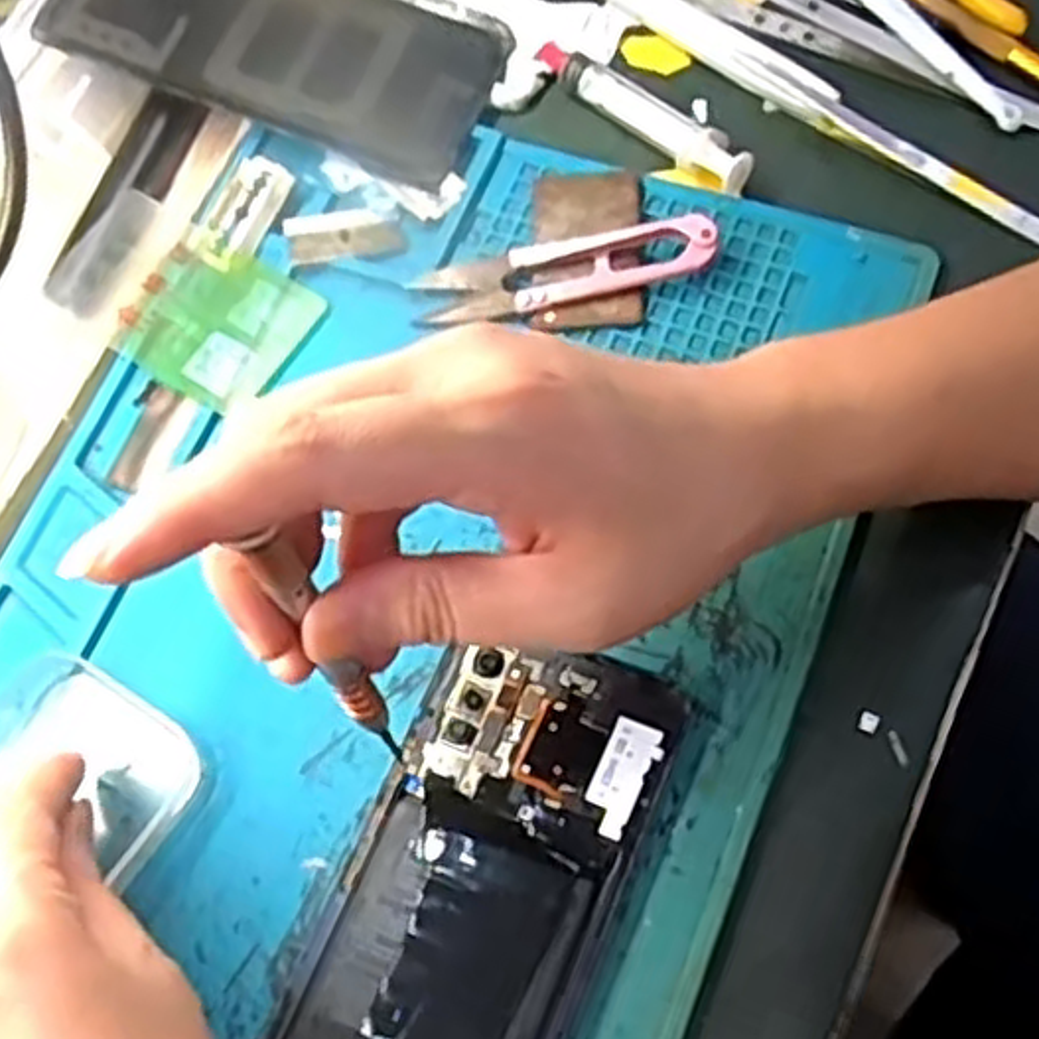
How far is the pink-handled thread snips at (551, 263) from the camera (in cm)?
39.0
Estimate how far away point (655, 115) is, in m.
0.408
